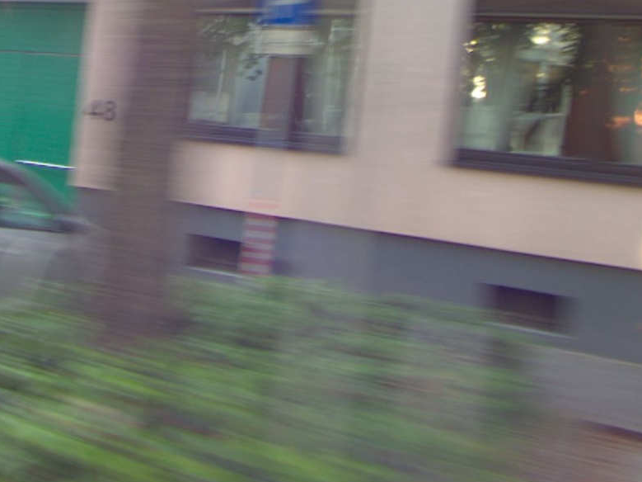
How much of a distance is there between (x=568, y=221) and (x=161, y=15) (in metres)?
6.22

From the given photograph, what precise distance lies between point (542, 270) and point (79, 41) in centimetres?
633

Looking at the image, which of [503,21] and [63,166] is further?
[63,166]

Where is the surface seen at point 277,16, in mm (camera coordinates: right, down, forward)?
(-366, -1804, 6741)

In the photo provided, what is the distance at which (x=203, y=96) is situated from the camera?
3.24 meters

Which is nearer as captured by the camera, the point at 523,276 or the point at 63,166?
the point at 523,276

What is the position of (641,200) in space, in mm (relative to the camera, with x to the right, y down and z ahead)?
(2920, -384, 8241)

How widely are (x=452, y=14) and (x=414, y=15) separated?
387 mm

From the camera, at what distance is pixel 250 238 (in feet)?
31.0

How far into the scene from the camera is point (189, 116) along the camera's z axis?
10.1 ft

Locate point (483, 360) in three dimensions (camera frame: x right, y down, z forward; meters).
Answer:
(1.13, 0.82, 6.30)

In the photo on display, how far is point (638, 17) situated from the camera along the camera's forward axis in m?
8.36

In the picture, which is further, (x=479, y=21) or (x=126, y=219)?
(x=479, y=21)

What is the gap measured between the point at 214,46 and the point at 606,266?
6097 millimetres

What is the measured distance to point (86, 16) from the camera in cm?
1039

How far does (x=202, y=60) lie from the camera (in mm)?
3142

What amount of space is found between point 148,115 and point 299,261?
6.26 metres

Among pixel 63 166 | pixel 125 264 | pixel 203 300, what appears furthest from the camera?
pixel 63 166

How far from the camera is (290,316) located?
203 inches

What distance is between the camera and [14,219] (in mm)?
5373

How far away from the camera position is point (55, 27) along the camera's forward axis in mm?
10520

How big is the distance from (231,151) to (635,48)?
169 inches

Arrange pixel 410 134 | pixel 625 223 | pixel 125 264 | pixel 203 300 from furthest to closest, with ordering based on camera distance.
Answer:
1. pixel 410 134
2. pixel 625 223
3. pixel 203 300
4. pixel 125 264
